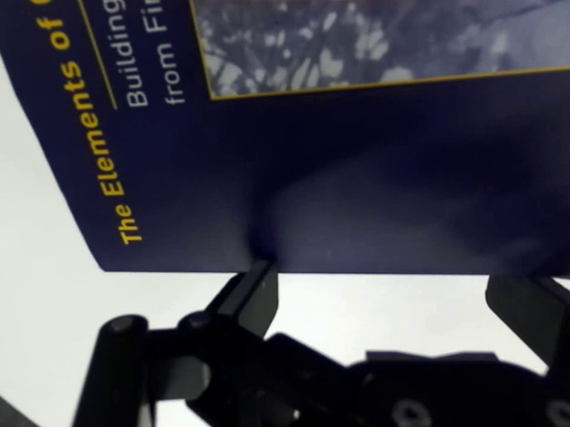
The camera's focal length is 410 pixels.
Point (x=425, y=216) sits 12.8 cm from the camera.
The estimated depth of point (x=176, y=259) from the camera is 15.7 cm.
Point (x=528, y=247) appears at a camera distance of 12.7 cm.
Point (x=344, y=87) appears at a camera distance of 11.4 cm.
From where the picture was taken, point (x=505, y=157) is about 11.5 cm away.
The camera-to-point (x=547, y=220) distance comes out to 12.1 cm.
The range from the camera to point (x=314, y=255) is 14.4 cm.
